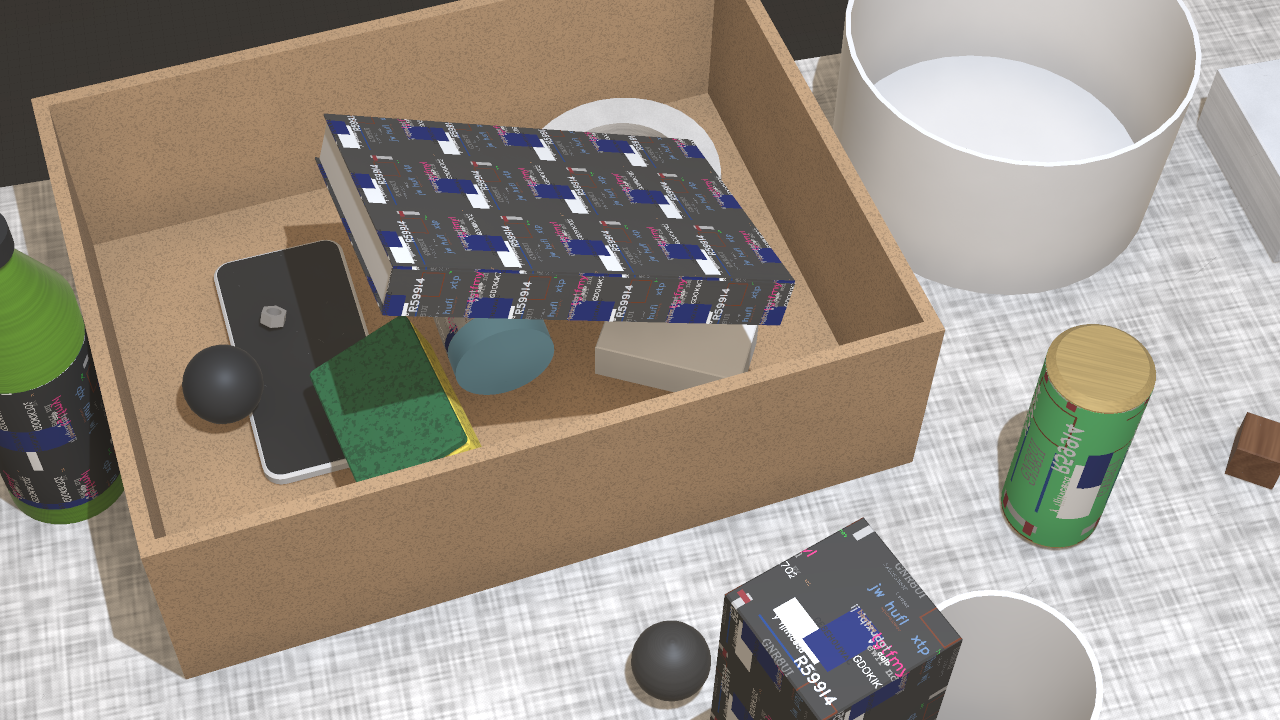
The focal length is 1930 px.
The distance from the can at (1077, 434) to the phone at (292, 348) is 43 cm.
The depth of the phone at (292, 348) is 107 cm.
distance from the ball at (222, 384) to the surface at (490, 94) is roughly 25 cm
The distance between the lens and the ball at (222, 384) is 102 cm.
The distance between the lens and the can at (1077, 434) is 93 cm.
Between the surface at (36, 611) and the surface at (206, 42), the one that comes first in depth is the surface at (36, 611).
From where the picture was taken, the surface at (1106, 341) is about 94 cm away.
